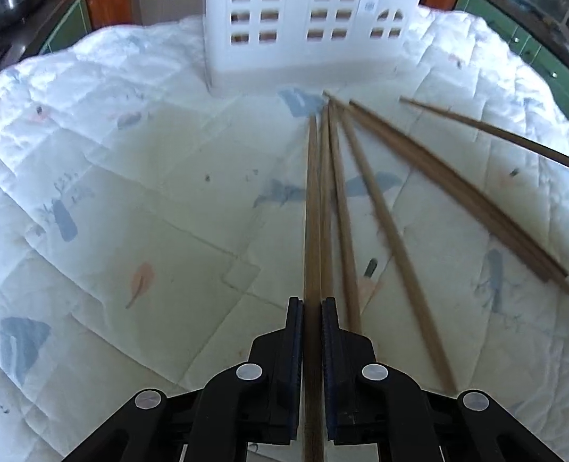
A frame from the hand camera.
(1) Tell me the distance from the camera to pixel (64, 223). No need to be exact.
Solution: Close to 19 centimetres.
(2) How far is it from the chopstick at (314, 220) over to the holder at (304, 8)? No need to be exact.
Solution: It's about 16 centimetres.
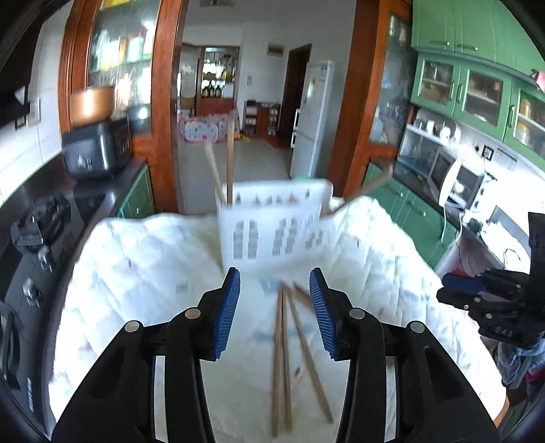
(3) Tell me the distance from the camera to the white quilted cloth at (136, 272). No need to be exact.
Solution: Close to 31 centimetres.
(4) How far is it from the white quilted cloth at (136, 272) over to the white basket at (272, 231)? No need to be exact.
Solution: It's about 26 centimetres.
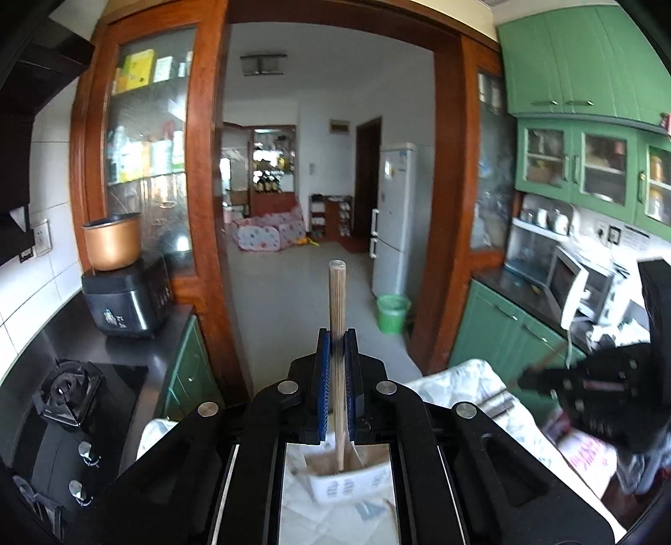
(5) Tell me the distance from the camera to pixel (529, 297). No need to be exact.
Solution: Close to 98 centimetres.
(6) How far is it from the white holder at (348, 482) over to pixel (304, 364)? No need to be exact.
Solution: It's about 27 centimetres.
